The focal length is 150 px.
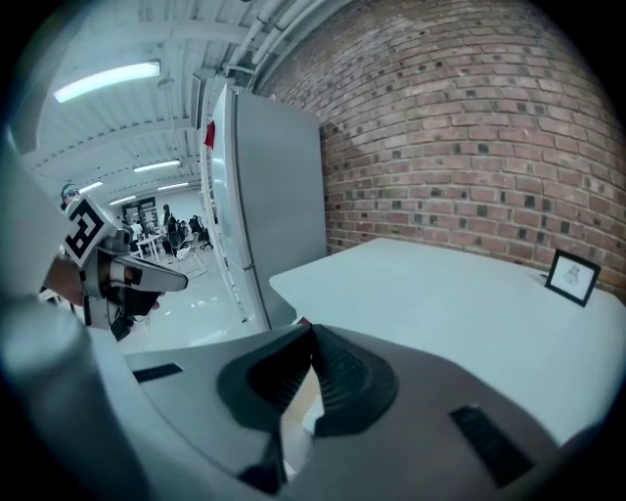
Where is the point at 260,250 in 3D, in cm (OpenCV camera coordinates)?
(-25.2, -0.4, 67.5)

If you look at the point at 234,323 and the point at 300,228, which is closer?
the point at 300,228

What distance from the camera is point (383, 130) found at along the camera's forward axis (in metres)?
0.56

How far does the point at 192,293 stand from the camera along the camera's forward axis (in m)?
1.77

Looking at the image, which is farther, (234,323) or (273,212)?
(234,323)

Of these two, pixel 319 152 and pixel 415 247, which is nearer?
pixel 415 247

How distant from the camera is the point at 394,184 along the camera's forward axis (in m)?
0.61

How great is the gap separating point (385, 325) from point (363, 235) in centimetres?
65.9

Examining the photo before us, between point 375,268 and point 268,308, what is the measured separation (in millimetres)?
608

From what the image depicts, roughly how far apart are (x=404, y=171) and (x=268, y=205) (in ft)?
2.11

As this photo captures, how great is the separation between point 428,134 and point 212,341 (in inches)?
79.03

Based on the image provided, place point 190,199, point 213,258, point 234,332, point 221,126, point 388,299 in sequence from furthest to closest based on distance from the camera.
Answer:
point 190,199
point 213,258
point 234,332
point 221,126
point 388,299

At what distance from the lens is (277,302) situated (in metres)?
0.79

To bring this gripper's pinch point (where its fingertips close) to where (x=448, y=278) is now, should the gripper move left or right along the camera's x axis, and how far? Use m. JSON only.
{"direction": "right", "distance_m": 0.366}

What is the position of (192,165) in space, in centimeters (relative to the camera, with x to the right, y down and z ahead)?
(-380.8, -265.9, 347.0)

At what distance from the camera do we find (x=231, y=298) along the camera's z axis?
64.93 inches

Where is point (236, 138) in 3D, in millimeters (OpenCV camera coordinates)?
(-325, -469, 488)

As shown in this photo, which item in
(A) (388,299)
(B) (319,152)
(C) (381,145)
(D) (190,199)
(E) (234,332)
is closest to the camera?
(A) (388,299)

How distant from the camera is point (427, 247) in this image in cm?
54.9

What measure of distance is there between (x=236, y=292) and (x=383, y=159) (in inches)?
53.73

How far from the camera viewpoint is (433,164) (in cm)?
45.5

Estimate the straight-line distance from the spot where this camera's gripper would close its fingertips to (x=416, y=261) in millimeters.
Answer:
474

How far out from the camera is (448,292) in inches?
10.45

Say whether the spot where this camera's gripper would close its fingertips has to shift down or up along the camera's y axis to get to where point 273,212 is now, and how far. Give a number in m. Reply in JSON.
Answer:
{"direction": "up", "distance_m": 0.235}

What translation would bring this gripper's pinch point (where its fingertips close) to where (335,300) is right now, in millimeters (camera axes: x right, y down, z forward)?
(52, 50, 188)

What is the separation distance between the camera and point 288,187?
0.71 m

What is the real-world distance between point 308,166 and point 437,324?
2.831 ft
